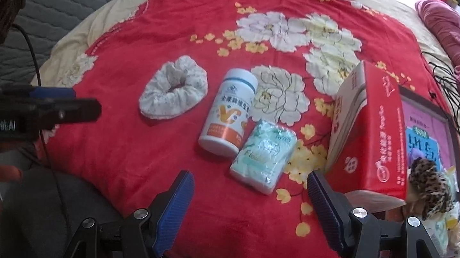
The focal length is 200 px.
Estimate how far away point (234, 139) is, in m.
0.219
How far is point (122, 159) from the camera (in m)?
0.216
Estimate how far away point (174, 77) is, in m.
0.263
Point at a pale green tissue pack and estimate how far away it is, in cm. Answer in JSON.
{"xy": [258, 164], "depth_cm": 21.0}
